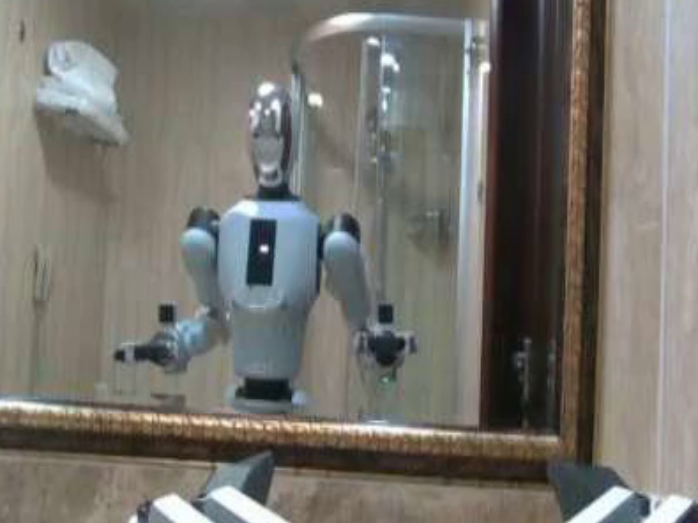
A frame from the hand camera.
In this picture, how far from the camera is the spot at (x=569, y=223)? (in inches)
about 28.2 inches
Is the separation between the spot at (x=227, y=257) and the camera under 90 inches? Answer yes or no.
yes
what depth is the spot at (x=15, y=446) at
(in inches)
about 29.6 inches
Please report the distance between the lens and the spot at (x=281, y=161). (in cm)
about 154.5 centimeters
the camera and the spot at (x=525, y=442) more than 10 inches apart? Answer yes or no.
yes
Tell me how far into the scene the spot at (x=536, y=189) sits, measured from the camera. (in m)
about 1.808 meters
